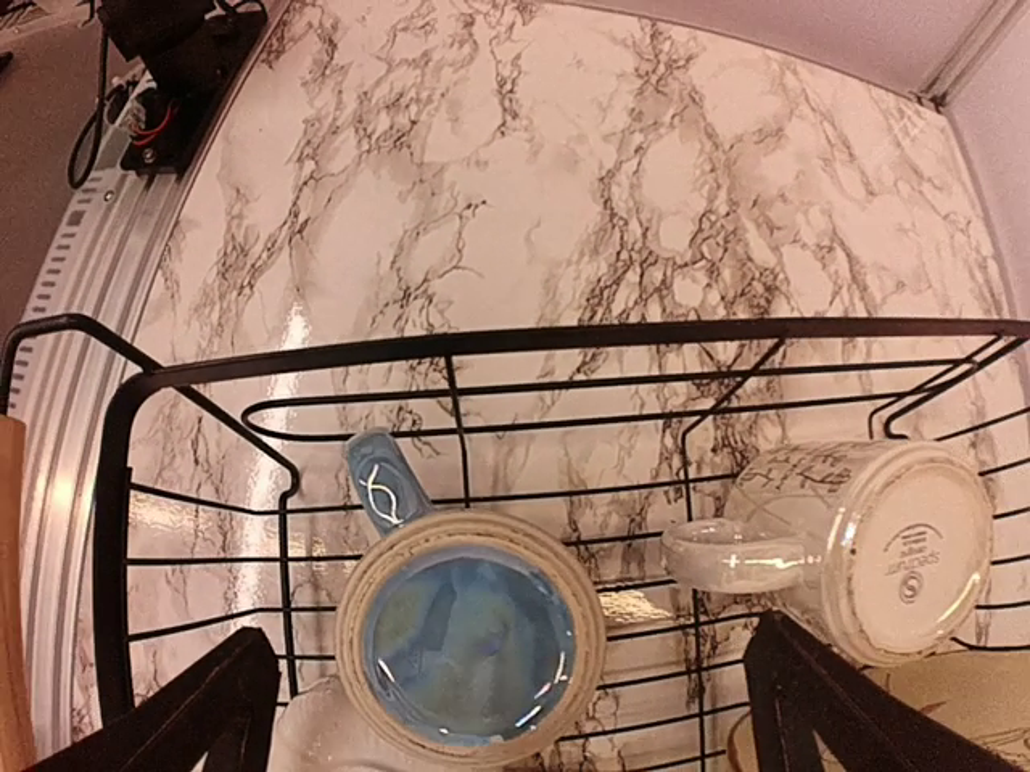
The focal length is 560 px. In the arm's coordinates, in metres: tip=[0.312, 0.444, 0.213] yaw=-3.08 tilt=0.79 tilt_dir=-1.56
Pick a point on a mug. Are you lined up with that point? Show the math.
Mug: pixel (470, 623)
Going straight down, the gripper lands at: (498, 624)
Error right in the image: about -0.008 m
Error up in the image: about 0.000 m
Image right, in the arm's axes = (cos(yaw), sin(yaw)) = (cos(-3.08), sin(-3.08)) = (-0.998, -0.062)
Image up, in the arm's axes = (-sin(yaw), cos(yaw)) = (0.062, -0.998)
Move = error right * image right + error up * image up = -0.008 * (-0.998, -0.062) + 0.000 * (0.062, -0.998) = (0.008, 0.000) m
Target = tip + move = (0.312, 0.444) + (0.008, 0.000) = (0.320, 0.444) m
Distance to move = sqrt(0.008^2 + 0.000^2) = 0.008 m
Lined up (within 0.02 m)? 0.008 < 0.02, so yes
